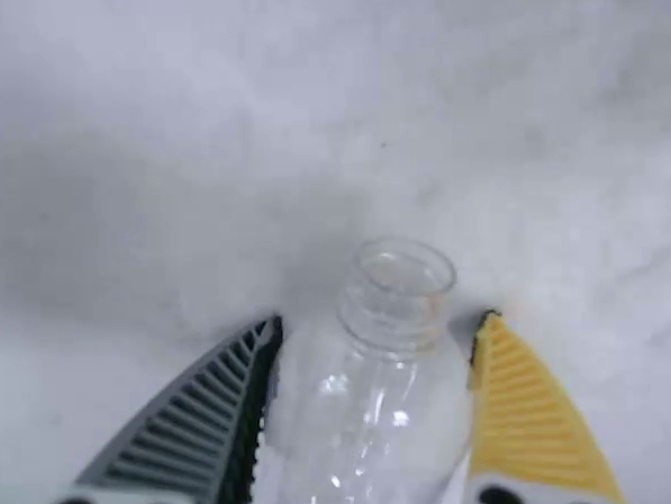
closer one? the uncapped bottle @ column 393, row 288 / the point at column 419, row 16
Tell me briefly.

Should be the point at column 419, row 16.

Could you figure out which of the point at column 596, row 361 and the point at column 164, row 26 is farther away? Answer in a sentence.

It would be the point at column 596, row 361.

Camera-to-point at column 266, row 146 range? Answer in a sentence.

It's 3.8 in away.

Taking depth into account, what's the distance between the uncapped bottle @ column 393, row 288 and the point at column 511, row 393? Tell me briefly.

Estimated: 1.2 in.

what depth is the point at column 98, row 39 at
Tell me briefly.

3.3 in.

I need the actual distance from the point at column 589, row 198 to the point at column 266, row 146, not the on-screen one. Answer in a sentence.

It comes to 2.6 in.

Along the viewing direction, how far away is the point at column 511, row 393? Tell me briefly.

Depth: 3.9 in.

